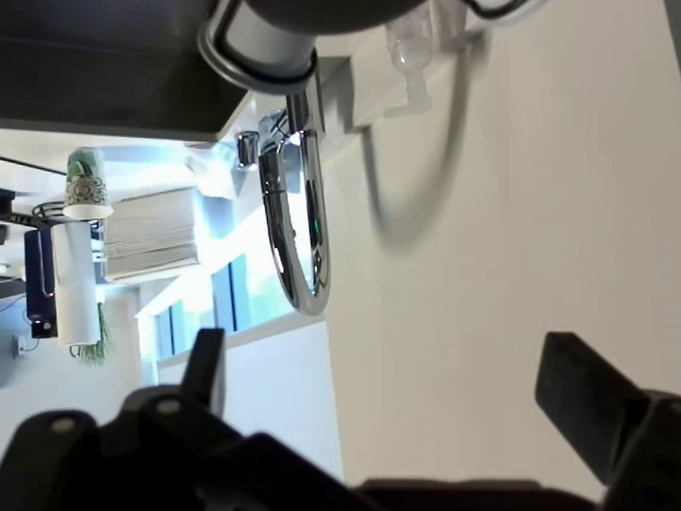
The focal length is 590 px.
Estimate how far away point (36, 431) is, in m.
0.104
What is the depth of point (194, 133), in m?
1.076
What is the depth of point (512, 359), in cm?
60.9
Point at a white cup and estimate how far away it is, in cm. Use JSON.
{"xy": [88, 204], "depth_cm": 101.9}
